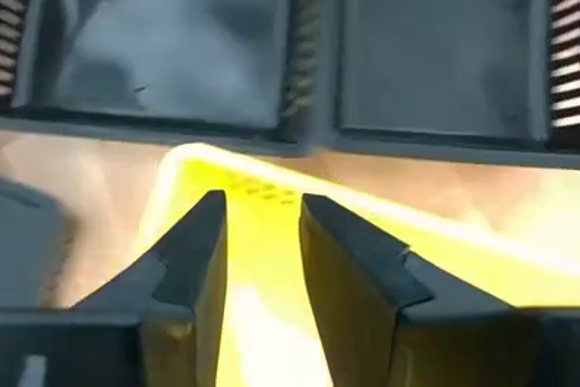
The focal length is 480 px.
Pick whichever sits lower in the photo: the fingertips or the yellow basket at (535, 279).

The yellow basket at (535, 279)

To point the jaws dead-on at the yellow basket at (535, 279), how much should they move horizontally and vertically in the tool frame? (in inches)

Right 4.4 inches, then down 2.6 inches

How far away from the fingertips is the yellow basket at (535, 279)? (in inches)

5.6 inches

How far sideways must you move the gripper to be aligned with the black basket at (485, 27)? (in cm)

Right 10.3 centimeters

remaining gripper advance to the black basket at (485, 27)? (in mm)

114 millimeters

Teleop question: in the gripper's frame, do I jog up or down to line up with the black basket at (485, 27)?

Up

